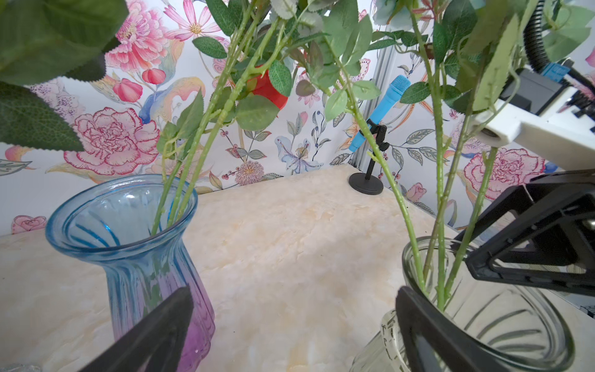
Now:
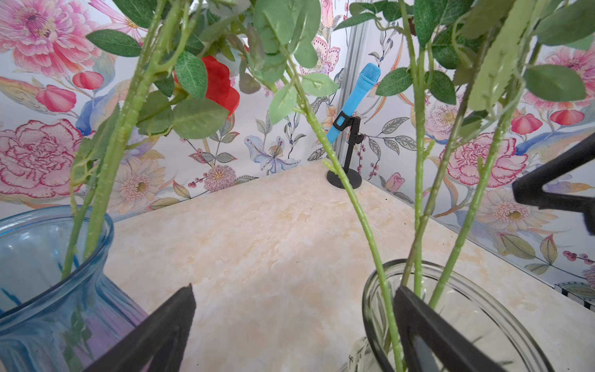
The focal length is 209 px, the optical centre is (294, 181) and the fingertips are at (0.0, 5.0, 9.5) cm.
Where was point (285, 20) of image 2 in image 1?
[339, 37]
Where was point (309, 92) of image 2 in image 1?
[357, 96]
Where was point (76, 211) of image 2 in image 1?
[166, 179]
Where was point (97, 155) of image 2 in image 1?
[184, 136]
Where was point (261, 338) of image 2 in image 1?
[289, 317]
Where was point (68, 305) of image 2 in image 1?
[149, 258]
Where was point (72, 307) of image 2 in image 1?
[151, 260]
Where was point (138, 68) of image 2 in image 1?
[226, 68]
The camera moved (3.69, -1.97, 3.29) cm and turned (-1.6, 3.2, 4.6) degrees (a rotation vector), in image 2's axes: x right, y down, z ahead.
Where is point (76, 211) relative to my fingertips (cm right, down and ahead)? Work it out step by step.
Match in image 1: (166, 179)
Lens distortion: small
Corrected for the turn = (166, 179) rotated by (1.6, -3.2, -4.6) degrees = (149, 184)
Parallax in x = 149 − 76 = 73 px
Pixels from centre = 149 − 294 = -145 px
Depth = (focal length × move right − pixels from centre × move ahead) ÷ parallax = (209 × 3.69 − (-145) × 3.29) ÷ 73 = (771.21 − (-477.05)) ÷ 73 = 1248.26 ÷ 73 = 17.1 cm
Right of the camera ≈ -17.9 cm
Down from the camera ≈ 2.3 cm
Offset = (right, down, depth) − fingertips = (-17.9, 2.3, 17.1) − (0.0, 5.0, 9.5) = (-17.9, -2.7, 7.6) cm
Between the fingers? no
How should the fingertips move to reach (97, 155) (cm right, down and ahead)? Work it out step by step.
Match in image 1: (184, 136)
Lens distortion: small
Corrected for the turn = (184, 136) rotated by (1.6, -3.2, -4.6) degrees = (164, 138)
Parallax in x = 164 − 97 = 67 px
Pixels from centre = 164 − 294 = -130 px
Depth = (focal length × move right − pixels from centre × move ahead) ÷ parallax = (209 × 3.69 − (-130) × 3.29) ÷ 67 = (771.21 − (-427.7)) ÷ 67 = 1198.91 ÷ 67 = 17.9 cm
Right of the camera ≈ -16.9 cm
Down from the camera ≈ -2.0 cm
Offset = (right, down, depth) − fingertips = (-16.9, -2.0, 17.9) − (0.0, 5.0, 9.5) = (-16.9, -7.0, 8.4) cm
Between the fingers? no
